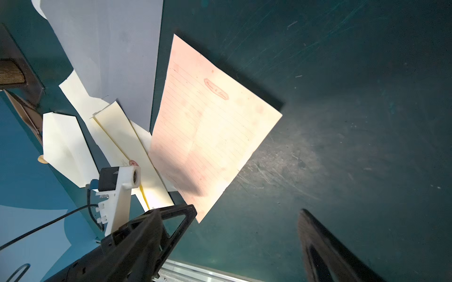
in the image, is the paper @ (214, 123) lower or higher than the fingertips higher
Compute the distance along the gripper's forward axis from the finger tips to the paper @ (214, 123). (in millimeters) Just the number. 119
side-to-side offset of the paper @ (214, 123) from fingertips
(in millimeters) left 16
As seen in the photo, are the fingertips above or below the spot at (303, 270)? above
